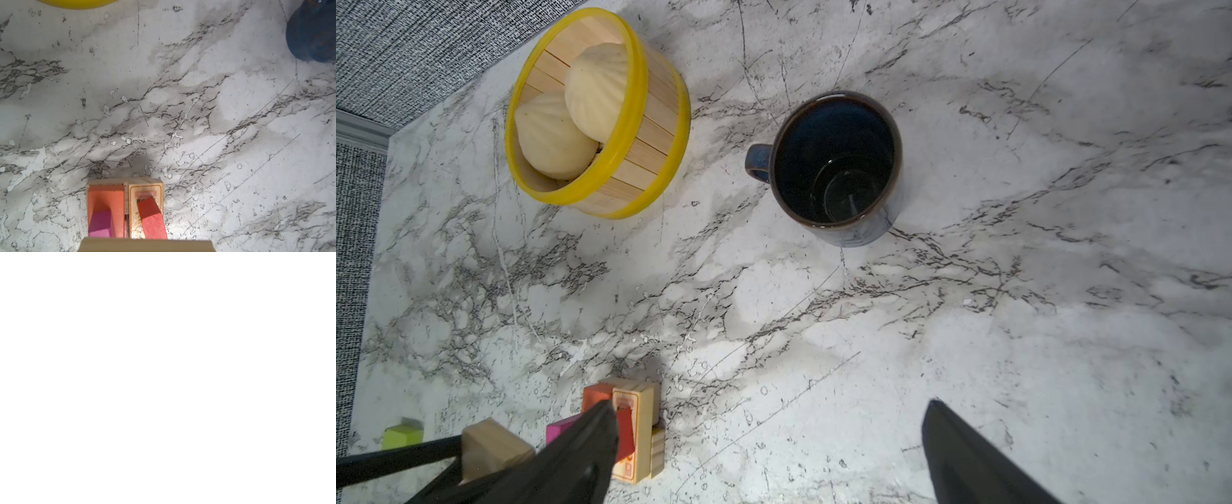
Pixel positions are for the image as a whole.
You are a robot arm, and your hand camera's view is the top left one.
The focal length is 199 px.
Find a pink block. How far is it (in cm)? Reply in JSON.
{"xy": [100, 224], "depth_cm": 14.1}
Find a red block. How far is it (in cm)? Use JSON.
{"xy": [152, 218], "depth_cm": 13.7}
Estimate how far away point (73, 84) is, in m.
0.175
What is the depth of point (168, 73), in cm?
18.6
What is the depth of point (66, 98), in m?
0.175
